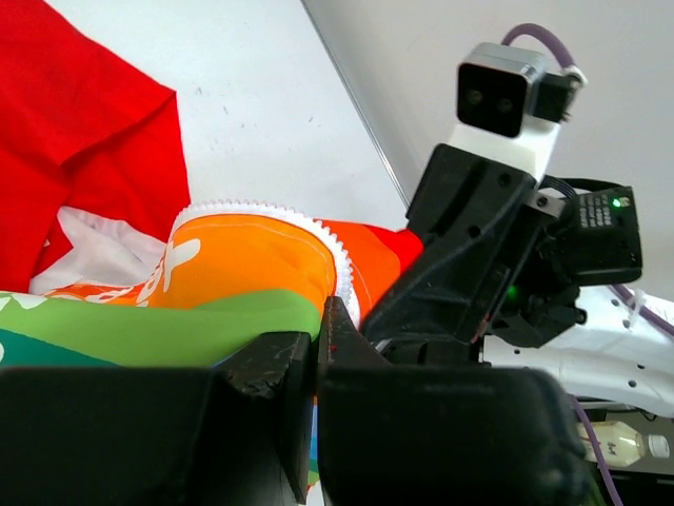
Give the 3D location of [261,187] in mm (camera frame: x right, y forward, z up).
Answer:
(-98, 537, 91)

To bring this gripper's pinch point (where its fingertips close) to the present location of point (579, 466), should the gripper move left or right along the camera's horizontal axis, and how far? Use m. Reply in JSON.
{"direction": "right", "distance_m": 0.024}

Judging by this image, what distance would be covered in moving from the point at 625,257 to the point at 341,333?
24.5cm

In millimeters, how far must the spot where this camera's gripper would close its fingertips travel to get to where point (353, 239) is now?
52

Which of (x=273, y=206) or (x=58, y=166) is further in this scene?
(x=58, y=166)

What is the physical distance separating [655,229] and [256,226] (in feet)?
2.178

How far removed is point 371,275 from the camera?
0.627 ft

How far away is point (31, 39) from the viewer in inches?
14.68

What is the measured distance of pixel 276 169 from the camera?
56.3cm

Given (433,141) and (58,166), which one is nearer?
(58,166)

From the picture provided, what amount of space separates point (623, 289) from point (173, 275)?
374 millimetres

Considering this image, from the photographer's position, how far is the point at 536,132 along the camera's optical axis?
23.0cm

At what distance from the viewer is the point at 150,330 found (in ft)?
0.351

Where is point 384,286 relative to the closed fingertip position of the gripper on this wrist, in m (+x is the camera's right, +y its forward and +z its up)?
(0.029, 0.048, 0.003)

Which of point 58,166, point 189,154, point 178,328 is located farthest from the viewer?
point 189,154

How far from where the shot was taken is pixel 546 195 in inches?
8.99

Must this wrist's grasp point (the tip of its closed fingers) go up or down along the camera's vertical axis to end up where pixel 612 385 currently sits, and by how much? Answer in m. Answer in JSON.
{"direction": "down", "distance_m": 0.116}

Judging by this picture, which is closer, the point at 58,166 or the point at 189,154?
the point at 58,166

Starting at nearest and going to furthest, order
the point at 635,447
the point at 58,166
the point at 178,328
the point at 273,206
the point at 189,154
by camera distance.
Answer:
1. the point at 178,328
2. the point at 273,206
3. the point at 58,166
4. the point at 189,154
5. the point at 635,447

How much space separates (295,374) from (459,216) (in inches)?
6.77

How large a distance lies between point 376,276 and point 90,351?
0.399 feet

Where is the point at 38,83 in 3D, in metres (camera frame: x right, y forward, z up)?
(-0.259, 0.355, 0.150)

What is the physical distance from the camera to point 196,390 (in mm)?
34

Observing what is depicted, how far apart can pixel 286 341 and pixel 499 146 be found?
0.192 metres

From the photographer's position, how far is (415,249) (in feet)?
0.704

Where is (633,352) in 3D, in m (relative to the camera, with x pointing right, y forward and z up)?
(0.263, 0.362, -0.085)

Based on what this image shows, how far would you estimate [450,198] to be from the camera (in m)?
0.228
